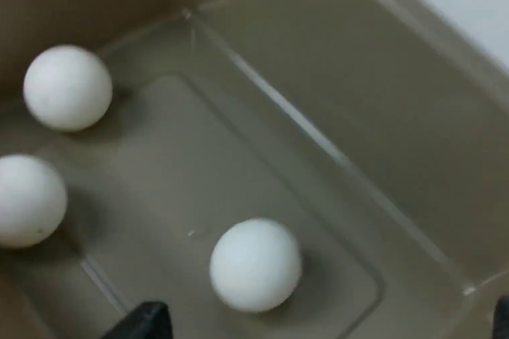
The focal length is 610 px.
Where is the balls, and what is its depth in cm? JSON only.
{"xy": [255, 265], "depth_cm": 26.4}
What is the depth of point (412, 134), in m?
0.293
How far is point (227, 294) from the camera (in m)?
0.268
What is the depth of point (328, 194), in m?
0.323
